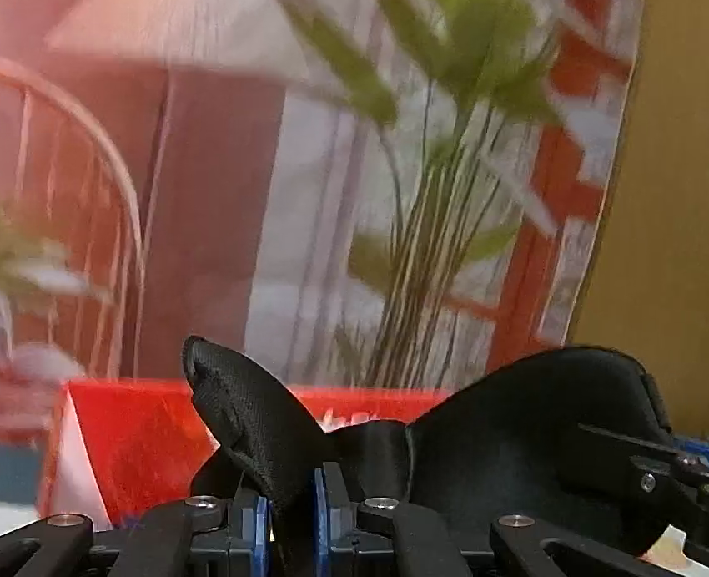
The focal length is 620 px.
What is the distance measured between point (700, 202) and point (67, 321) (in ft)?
2.420

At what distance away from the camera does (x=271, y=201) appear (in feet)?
1.910

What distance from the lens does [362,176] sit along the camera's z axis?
0.604m

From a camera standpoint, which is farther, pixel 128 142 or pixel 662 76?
pixel 662 76

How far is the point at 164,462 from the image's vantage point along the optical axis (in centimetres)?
37.0

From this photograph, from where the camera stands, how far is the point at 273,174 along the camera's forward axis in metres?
0.574

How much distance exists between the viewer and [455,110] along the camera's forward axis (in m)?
0.608

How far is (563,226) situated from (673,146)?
0.608 feet

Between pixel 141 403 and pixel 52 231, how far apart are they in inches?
10.11

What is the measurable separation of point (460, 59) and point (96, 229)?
393 mm

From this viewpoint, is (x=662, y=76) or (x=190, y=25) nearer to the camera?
(x=190, y=25)

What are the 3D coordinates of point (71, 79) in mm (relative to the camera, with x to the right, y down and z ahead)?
(-245, -189, 489)

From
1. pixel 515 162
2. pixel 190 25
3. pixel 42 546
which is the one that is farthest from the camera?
pixel 515 162

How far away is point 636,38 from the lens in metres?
0.637

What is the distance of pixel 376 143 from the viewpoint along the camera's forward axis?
1.953 feet

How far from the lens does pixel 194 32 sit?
1.680ft

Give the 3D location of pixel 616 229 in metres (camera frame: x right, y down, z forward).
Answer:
(0.320, -0.074, 0.710)

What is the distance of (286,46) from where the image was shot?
1.773ft

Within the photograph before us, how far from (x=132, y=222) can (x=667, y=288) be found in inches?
24.87

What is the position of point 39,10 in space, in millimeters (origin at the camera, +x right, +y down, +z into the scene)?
(-271, -252, 461)

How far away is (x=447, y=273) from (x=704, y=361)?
38.5cm

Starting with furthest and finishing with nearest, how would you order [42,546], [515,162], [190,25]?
[515,162] > [190,25] > [42,546]
